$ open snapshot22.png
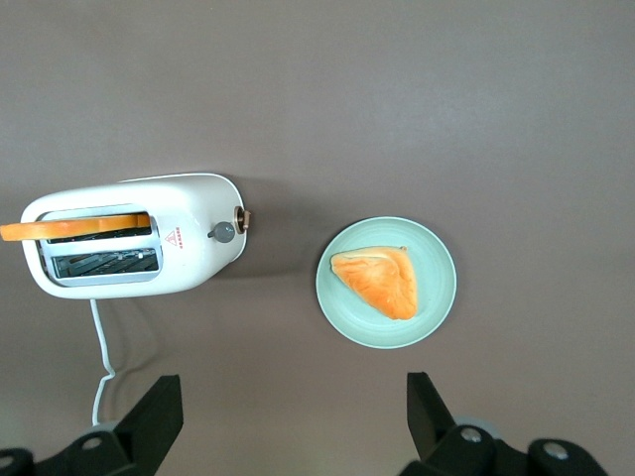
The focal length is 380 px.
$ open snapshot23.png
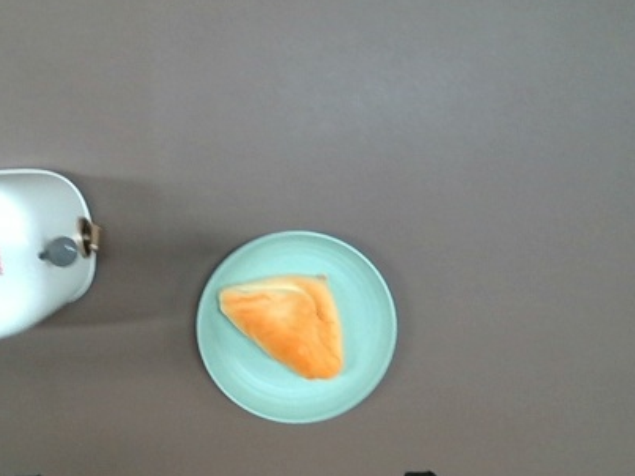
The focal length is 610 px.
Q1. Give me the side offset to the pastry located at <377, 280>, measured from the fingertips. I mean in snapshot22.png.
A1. right by 3.3 inches

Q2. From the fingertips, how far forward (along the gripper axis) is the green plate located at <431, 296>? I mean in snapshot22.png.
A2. 15.7 inches

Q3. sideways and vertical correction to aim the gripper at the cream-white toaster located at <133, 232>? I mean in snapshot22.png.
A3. left by 8.1 inches, up by 1.0 inches

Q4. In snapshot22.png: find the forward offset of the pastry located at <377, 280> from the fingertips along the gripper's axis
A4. 14.3 inches

